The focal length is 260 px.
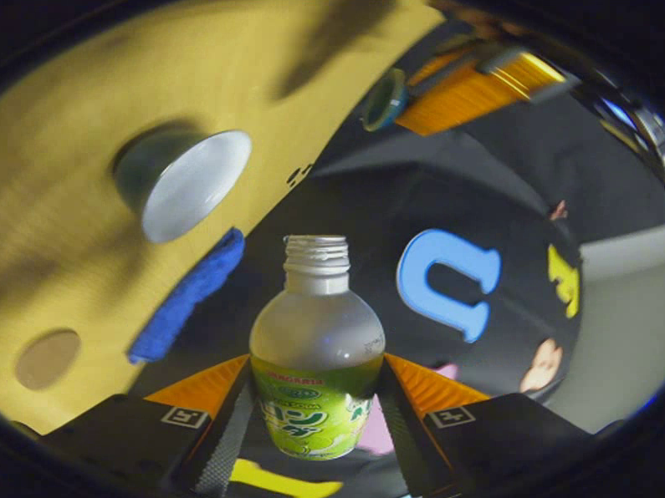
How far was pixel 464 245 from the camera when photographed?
67.4 cm

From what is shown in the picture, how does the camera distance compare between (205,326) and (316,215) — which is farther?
(316,215)

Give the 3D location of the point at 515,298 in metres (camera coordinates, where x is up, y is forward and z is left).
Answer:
(-0.166, 0.657, -0.625)

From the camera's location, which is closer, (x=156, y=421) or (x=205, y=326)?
(x=156, y=421)

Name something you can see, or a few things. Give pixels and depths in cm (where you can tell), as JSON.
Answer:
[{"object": "lid", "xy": [384, 100]}, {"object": "round brown coaster", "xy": [48, 359]}, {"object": "open teacup", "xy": [190, 182]}, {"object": "folded blue cloth", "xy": [188, 297], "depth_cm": 35.3}, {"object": "uncapped water bottle", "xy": [315, 336]}]

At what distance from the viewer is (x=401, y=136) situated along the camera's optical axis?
69.0 centimetres

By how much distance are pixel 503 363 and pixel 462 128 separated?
0.87m

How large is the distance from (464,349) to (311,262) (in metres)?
0.68

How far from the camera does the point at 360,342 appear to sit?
10.3cm

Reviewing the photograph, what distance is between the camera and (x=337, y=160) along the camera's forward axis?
2.485 feet

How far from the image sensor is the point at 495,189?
0.63 meters

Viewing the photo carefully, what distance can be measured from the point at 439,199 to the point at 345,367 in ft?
2.34

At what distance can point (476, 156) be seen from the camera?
24.38 inches

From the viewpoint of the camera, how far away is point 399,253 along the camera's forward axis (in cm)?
67.7

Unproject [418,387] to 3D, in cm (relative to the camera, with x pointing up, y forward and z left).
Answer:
(-7.0, 9.4, -4.1)

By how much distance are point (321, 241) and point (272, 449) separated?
52.7 centimetres

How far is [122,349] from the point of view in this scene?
226mm

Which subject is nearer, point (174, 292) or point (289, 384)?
point (289, 384)
